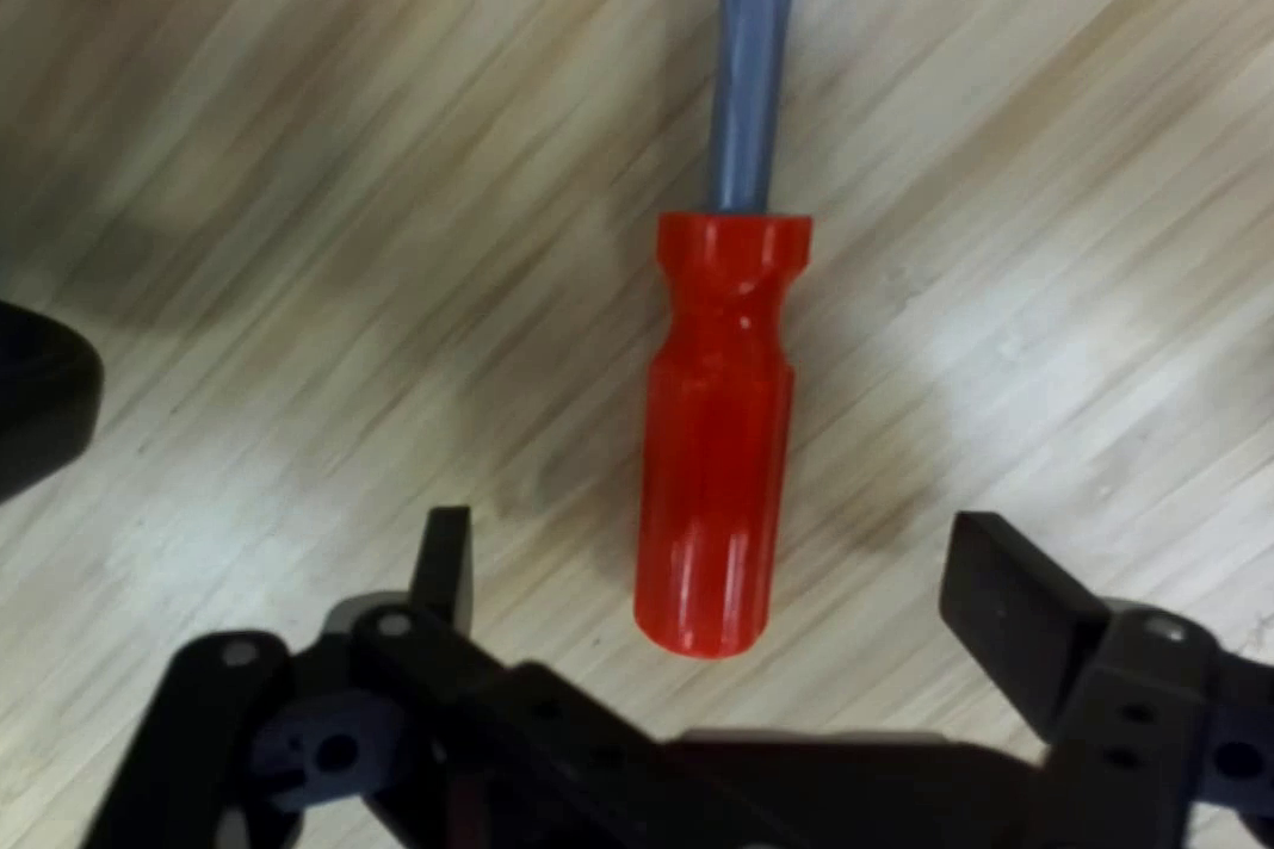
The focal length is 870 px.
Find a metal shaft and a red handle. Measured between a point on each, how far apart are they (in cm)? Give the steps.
Metal shaft: at (734, 174), depth: about 14.3 cm
Red handle: at (734, 258), depth: about 13.9 cm
Gap in the image plane: about 1.4 cm
Depth gap = 14.3 - 13.9 = 0.4 cm
Straight-line distance = sqrt(gap in the image plane^2 + depth gap^2) = sqrt(1.4^2 + 0.4^2) = 1.5 cm
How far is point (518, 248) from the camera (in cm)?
15.9
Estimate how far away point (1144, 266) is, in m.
0.157
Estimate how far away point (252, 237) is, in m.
0.160
